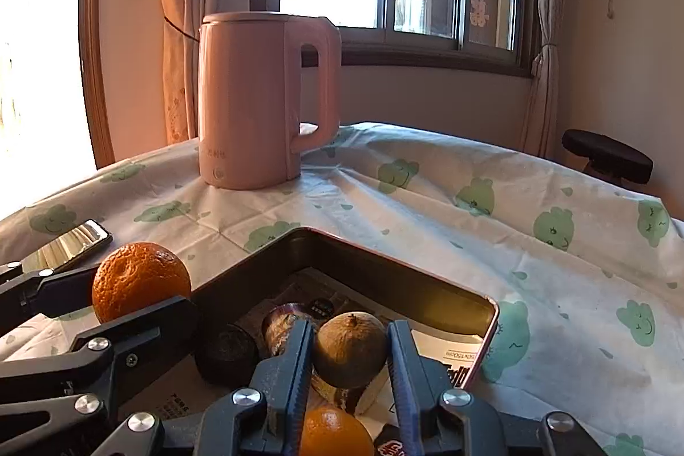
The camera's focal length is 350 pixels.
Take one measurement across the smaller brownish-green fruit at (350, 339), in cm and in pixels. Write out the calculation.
True span ≈ 2.6 cm
Edge pixels: (350, 311), (350, 390)
Span in pixels = 390 − 311 = 79 px
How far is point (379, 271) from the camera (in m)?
0.226
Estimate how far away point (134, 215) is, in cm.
35.0
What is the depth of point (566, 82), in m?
1.913
